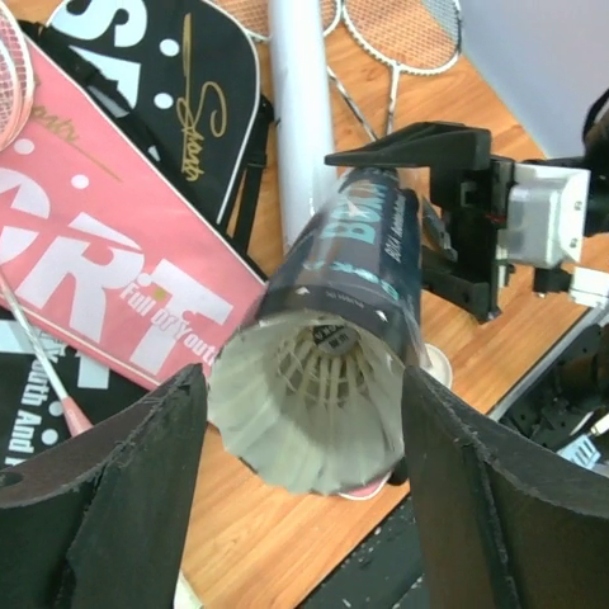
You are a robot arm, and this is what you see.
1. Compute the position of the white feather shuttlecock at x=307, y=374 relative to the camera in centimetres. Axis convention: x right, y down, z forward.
[0.0, 2.3, 19.3]
